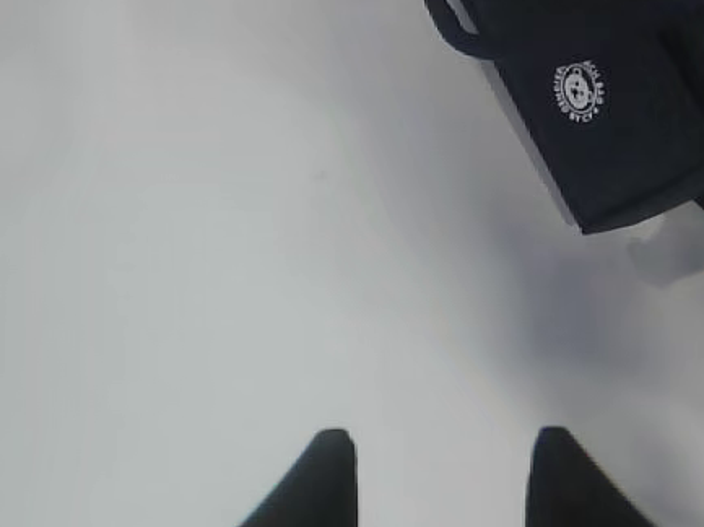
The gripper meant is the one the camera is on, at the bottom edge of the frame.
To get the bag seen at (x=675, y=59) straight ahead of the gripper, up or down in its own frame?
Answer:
It's up in the gripper's frame.
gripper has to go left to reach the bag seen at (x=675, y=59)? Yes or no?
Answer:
No.
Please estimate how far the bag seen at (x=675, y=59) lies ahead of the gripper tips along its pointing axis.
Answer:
Still 10.5 in.
